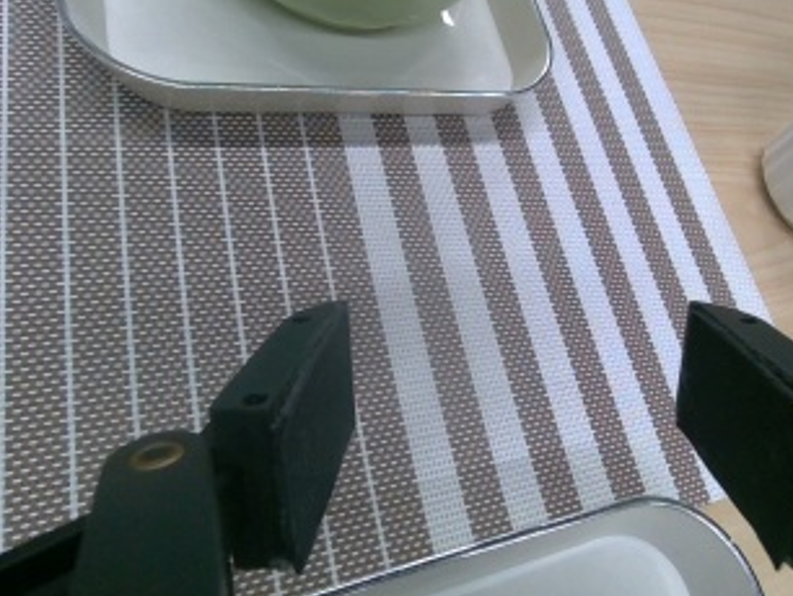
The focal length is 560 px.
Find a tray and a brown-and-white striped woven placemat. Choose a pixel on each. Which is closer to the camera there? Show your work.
Tray: at (208, 53), depth ≈ 17.4 cm
Brown-and-white striped woven placemat: at (130, 226), depth ≈ 14.8 cm
Compare the depths: 14.8 < 17.4
Closer to the camera: brown-and-white striped woven placemat
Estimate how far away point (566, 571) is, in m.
0.145
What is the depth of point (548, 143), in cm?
21.1
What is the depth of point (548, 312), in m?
0.182
